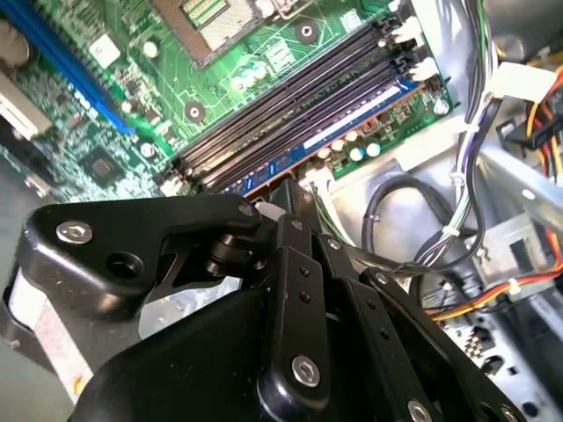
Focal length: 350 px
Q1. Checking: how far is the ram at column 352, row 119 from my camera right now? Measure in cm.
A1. Depth: 17.4 cm.

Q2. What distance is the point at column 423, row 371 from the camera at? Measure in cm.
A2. The depth is 9.2 cm.

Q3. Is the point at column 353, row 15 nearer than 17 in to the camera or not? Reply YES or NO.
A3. YES

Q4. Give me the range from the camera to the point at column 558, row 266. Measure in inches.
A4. Close to 7.8 in.

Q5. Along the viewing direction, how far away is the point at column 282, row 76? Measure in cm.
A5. I'd say 19.0 cm.

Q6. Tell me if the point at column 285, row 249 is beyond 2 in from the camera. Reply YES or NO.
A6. YES

